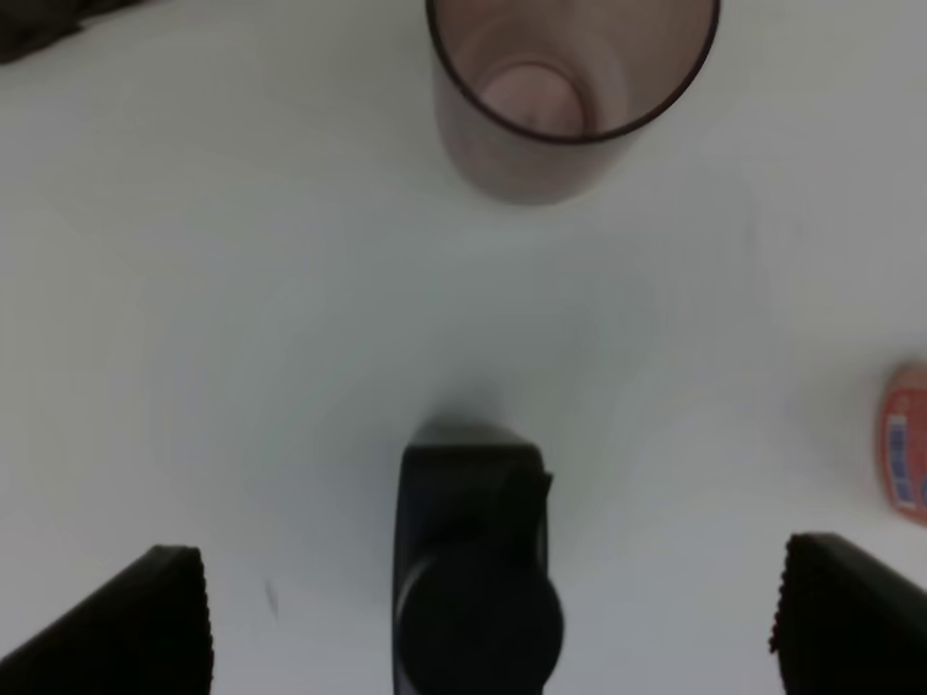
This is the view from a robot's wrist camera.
**Which direction along the image's vertical axis must the gripper shift to point at the mauve cup?
1: up 2: down**
1

**What's the approach distance from the fingertips to the mauve cup?
1: 194 mm 2: 339 mm 3: 111 mm**
1

**Which way to the mauve cup from the tool tip, left or right?
1: right 2: left**
1

